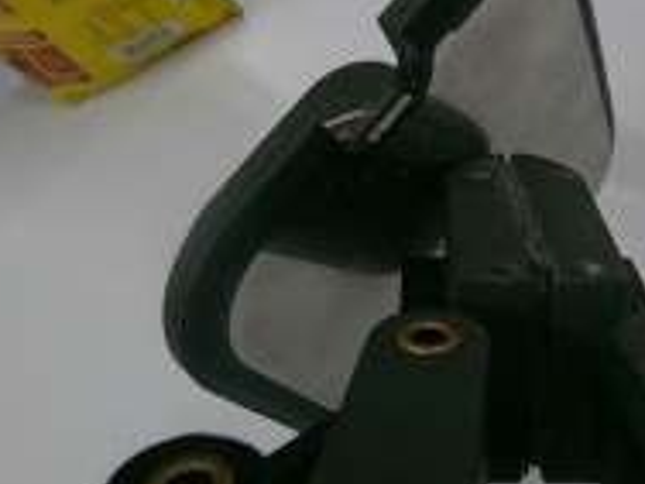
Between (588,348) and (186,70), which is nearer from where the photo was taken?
(588,348)

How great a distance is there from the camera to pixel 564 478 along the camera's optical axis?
0.083 m

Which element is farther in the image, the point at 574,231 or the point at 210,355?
the point at 210,355

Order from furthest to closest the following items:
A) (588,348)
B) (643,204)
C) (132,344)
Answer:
(132,344) → (643,204) → (588,348)

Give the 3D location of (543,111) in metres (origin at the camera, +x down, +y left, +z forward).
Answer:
(-0.029, -0.049, 0.158)

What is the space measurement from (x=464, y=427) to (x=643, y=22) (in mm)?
238

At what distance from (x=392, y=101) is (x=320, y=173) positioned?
0.048ft

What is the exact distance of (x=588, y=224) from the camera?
0.298 feet

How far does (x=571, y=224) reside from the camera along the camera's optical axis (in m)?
0.091

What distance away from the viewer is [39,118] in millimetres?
388

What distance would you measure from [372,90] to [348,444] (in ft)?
0.195

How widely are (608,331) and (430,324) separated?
0.066ft

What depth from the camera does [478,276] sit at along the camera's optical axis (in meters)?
0.081

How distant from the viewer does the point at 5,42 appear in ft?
1.127

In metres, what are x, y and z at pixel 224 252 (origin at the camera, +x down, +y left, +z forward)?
(0.001, 0.013, 0.105)

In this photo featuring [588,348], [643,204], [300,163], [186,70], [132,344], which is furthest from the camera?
[186,70]

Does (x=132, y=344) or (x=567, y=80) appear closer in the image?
(x=567, y=80)

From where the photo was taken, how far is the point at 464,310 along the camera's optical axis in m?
0.082

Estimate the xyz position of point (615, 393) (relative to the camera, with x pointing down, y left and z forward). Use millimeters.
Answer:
(15, -29, 71)

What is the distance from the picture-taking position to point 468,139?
0.128 m

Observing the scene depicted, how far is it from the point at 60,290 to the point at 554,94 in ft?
0.783

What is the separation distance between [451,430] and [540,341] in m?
0.025

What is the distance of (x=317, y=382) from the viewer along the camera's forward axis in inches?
5.71
